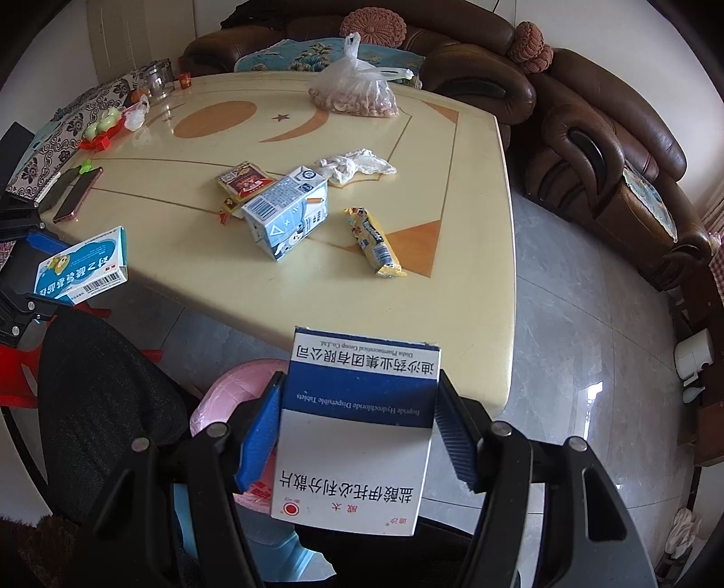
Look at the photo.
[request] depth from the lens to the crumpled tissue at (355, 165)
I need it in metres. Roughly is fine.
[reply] Maybe 0.35 metres.
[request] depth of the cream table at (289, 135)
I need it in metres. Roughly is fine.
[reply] Maybe 0.42 metres.
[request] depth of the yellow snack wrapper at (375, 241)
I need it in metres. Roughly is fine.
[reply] Maybe 0.29 metres.
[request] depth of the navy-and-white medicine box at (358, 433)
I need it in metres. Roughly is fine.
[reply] Maybe 0.10 metres.
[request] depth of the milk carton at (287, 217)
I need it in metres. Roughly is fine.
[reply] Maybe 0.25 metres.
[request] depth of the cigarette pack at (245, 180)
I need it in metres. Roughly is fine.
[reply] Maybe 0.32 metres.
